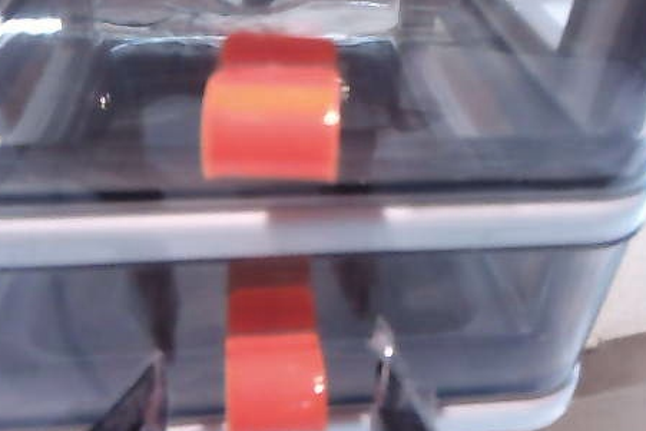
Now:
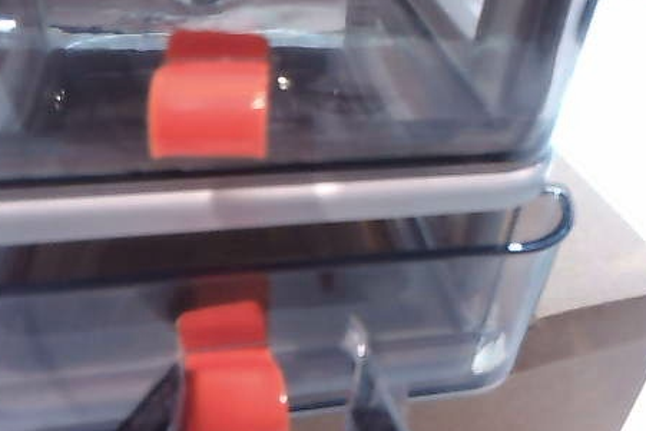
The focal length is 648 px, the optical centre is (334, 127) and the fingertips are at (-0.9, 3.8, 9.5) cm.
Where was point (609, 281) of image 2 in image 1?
out of view
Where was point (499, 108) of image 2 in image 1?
[592, 127]
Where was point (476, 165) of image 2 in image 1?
[565, 192]
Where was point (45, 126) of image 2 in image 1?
[88, 135]
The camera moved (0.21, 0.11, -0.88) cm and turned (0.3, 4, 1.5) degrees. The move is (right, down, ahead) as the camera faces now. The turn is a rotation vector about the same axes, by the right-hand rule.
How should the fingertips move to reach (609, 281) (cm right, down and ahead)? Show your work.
Match in image 1: out of view, so can't triangulate
Estimated depth ≈ 17.7 cm
Right of the camera = (x - centre x) · depth / focal length = (609 - 334) · 17.7 / 648 = 7.5 cm
Down from the camera = (y - centre y) · depth / focal length = (281 - 127) · 17.7 / 648 = 4.2 cm
Offset = (right, down, depth) - fingertips = (7.5, 4.2, 17.7) - (-0.9, 3.8, 9.5) = (8.4, 0.4, 8.2) cm
Between the fingers? no
